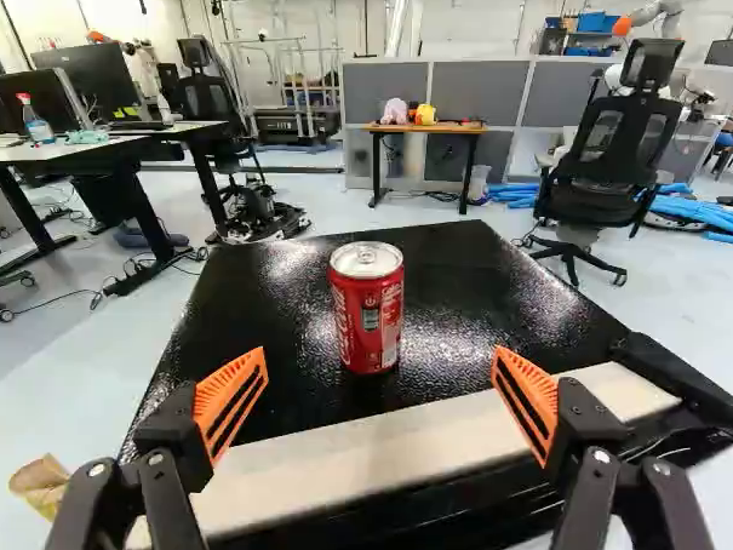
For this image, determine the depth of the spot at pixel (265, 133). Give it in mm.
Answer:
5228 mm
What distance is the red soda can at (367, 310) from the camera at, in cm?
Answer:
21.2 cm
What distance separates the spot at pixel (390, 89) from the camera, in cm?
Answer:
277.4 cm
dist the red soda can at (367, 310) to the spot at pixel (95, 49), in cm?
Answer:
238.4 cm
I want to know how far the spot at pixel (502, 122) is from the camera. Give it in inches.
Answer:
108.5 in
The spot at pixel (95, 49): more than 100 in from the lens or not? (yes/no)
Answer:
no
